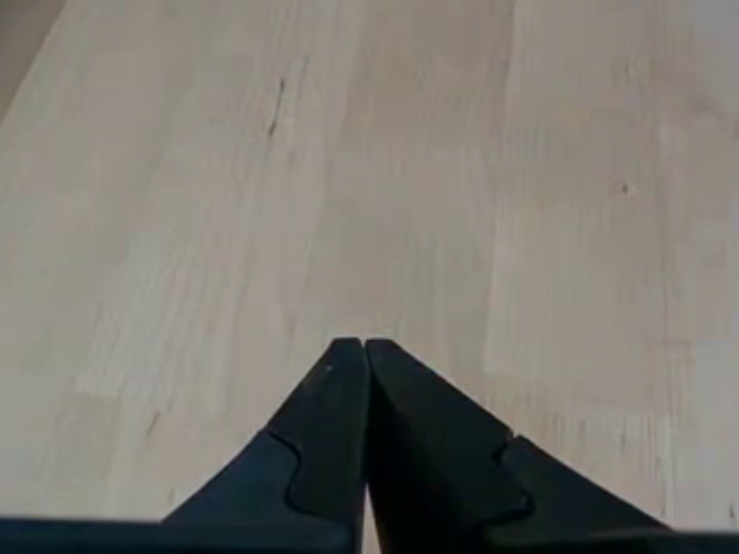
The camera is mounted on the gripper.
the spot at (264,262) distance to camera	7.2 inches.
lens-to-spot at (608,56) distance	9.5 inches.
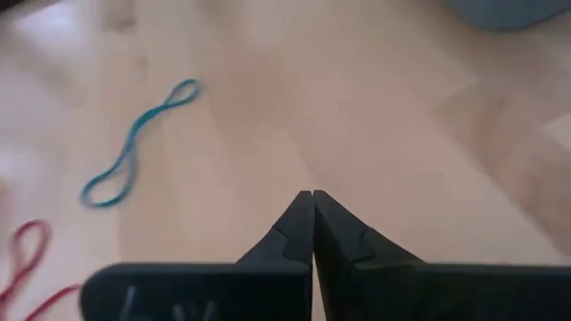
the spot at (437,212) distance to camera	6.6 inches.
lens-to-spot at (216,203) distance	8.0 inches.
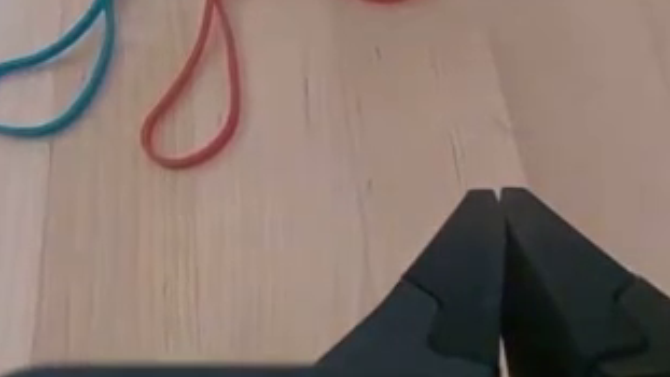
the spot at (580,328) distance to camera	2.6 inches.
lens-to-spot at (50,244) distance	8.6 inches.
